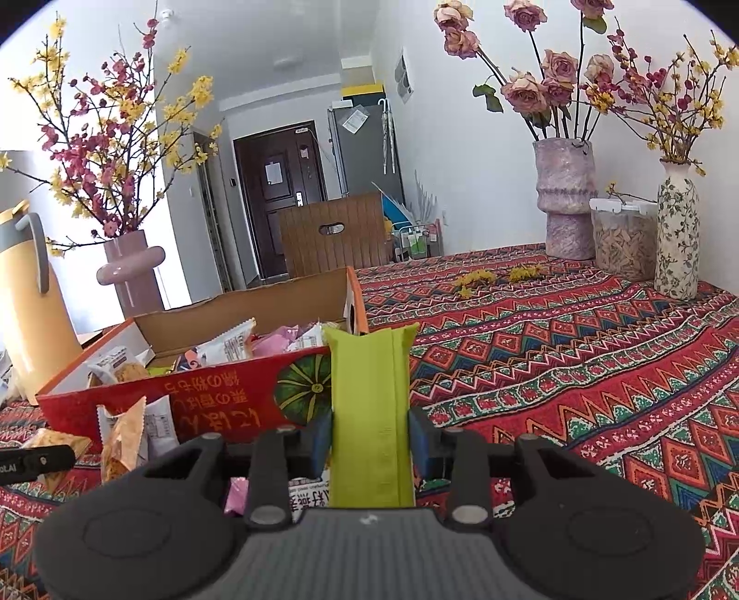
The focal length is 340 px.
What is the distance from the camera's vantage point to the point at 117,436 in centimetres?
16.6

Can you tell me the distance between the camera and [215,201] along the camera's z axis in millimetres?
3528

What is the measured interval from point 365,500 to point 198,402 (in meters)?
0.159

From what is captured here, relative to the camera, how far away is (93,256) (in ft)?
7.489

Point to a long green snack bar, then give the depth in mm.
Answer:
(372, 416), 127 mm

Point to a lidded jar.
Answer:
(624, 238)

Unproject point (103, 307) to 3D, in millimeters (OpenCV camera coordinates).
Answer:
(-2466, -237, 2463)

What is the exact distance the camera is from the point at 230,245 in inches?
144.89

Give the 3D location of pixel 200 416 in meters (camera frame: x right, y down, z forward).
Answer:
(-0.122, 0.059, 0.220)

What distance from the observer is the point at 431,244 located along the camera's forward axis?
2099mm

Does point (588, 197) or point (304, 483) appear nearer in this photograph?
point (304, 483)

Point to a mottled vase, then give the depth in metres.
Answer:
[566, 199], 0.524 metres

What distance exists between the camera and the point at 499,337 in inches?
13.01

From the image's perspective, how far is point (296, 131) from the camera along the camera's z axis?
160.57 inches

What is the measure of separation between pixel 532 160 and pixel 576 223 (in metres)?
0.436

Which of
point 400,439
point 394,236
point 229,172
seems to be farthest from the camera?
point 229,172

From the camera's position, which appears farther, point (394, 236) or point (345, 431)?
point (394, 236)

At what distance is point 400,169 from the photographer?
2.835 meters

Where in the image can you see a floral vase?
(677, 231)

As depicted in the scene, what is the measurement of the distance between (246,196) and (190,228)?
1852mm

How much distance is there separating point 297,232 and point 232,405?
1096 mm
